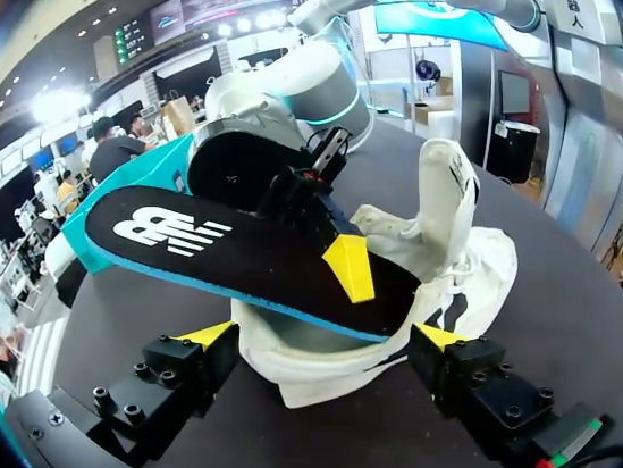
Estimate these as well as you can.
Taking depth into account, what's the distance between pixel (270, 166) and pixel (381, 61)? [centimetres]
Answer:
470.4 centimetres
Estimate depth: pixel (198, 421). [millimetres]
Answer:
160 millimetres
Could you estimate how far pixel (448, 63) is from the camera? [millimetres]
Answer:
2176 millimetres
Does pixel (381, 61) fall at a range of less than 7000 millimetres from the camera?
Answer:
yes
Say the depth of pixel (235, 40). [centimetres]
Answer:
412.2 centimetres
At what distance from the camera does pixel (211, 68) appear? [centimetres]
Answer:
443.6 centimetres
